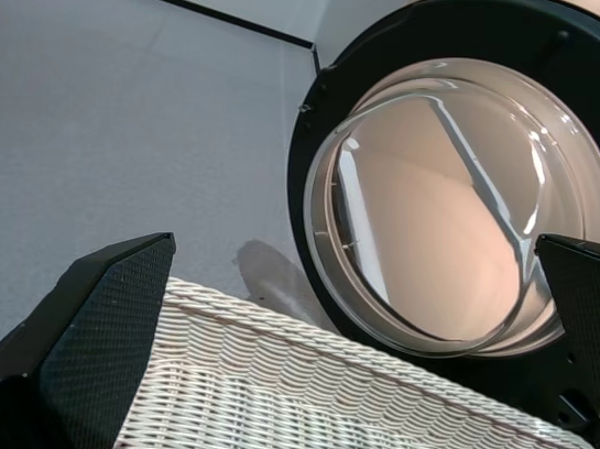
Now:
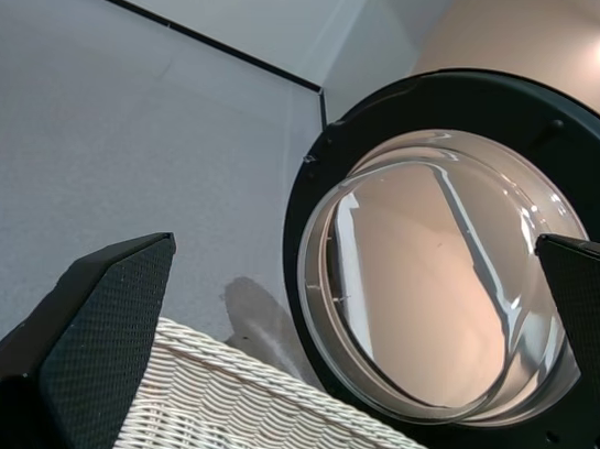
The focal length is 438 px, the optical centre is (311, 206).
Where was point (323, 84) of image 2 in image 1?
[314, 39]
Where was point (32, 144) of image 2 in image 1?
[27, 129]
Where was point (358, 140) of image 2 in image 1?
[353, 82]
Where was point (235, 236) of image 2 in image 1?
[241, 200]
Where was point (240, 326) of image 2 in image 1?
[256, 288]
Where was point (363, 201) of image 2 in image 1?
[363, 142]
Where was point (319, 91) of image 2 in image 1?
[312, 48]
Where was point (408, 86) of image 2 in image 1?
[400, 17]
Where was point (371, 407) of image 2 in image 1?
[390, 347]
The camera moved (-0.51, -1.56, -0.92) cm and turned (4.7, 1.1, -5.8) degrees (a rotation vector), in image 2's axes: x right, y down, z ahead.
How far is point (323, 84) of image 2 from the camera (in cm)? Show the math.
Same point in image 1: (314, 39)
Lens distortion: small
Without the rotation = (314, 39) rotated by (-4.7, -1.1, 5.8) degrees = (320, 80)
Disparity in y = 80 - 84 = -4 px, too small to triangulate
Depth by eye: about 169.3 cm
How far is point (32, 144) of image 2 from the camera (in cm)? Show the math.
Same point in image 1: (27, 129)
Lens distortion: small
Without the rotation = (27, 129) rotated by (-4.7, -1.1, 5.8) degrees = (26, 136)
Disparity in y = 136 - 144 = -8 px, too small to triangulate
Depth by eye: about 82.6 cm
